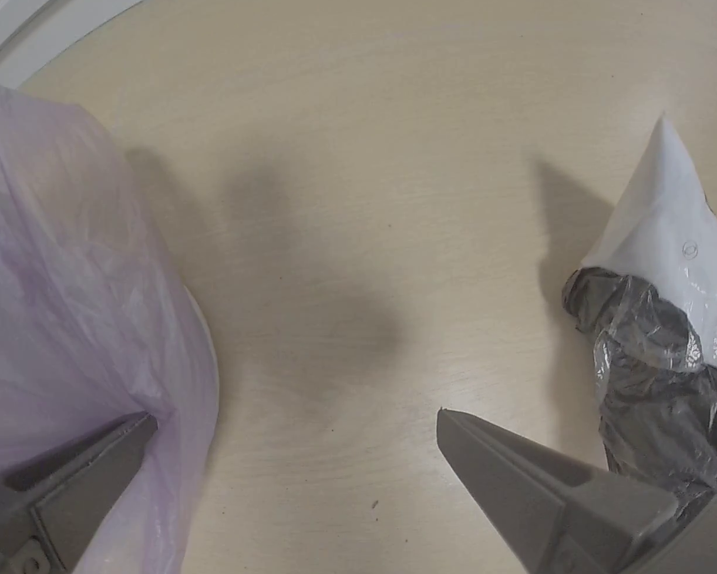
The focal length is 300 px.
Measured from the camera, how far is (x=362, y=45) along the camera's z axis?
0.203 metres

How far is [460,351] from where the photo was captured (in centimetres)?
16.6

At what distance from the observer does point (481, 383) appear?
163mm

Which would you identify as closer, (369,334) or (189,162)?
(369,334)

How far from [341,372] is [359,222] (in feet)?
0.285

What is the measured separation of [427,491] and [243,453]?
10.9cm

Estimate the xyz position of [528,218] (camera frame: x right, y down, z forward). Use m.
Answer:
(0.104, -0.039, 0.175)

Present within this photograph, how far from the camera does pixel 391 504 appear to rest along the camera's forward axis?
15.5 cm

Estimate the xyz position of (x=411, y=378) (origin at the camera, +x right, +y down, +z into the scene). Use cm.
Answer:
(3.0, 4.9, 16.6)

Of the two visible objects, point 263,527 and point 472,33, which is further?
point 472,33

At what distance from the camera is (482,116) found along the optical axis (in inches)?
7.35

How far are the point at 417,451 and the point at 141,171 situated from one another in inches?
11.27

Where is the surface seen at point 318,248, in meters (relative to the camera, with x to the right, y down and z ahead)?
(-0.023, -0.023, 0.181)

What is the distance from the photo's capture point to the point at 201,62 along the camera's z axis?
8.42 inches

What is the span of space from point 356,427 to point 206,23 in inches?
15.35

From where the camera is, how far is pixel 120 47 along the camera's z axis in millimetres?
234

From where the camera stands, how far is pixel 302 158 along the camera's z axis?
0.190 meters

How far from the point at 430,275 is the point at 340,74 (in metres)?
0.162

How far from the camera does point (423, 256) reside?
175 mm

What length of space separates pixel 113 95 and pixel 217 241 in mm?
243
